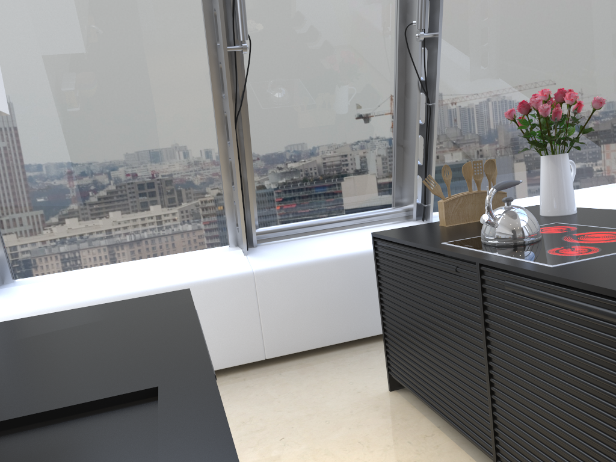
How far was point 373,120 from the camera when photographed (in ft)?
12.3

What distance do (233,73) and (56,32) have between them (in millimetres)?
1010

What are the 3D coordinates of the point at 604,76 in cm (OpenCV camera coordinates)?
(233, -121, 419)

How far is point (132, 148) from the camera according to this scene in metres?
3.35

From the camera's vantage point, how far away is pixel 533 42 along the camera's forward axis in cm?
390

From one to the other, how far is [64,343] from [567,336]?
1362 mm

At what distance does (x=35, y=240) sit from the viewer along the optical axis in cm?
338

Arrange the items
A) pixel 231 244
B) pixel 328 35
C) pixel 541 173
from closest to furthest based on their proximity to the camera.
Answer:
pixel 541 173
pixel 328 35
pixel 231 244

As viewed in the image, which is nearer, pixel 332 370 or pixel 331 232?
pixel 332 370

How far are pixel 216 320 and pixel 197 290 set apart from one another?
0.74 ft

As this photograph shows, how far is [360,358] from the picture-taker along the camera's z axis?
3.35 metres

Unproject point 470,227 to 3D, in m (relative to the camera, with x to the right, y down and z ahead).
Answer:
(0.76, -0.02, 2.50)

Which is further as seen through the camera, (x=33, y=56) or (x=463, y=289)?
(x=33, y=56)

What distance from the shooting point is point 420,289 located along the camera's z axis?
90.8 inches

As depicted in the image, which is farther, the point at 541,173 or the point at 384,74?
the point at 384,74

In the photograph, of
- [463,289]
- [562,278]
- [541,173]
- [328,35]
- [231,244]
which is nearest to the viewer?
[562,278]

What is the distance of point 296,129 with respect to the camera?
3.62 m

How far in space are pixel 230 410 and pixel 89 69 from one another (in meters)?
2.11

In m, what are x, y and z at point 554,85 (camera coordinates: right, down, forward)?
(1.89, -1.12, 4.08)

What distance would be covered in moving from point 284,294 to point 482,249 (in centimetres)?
167

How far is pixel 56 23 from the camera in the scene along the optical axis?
9.80 ft

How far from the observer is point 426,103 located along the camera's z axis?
3.57 metres

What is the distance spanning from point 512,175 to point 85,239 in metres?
3.23
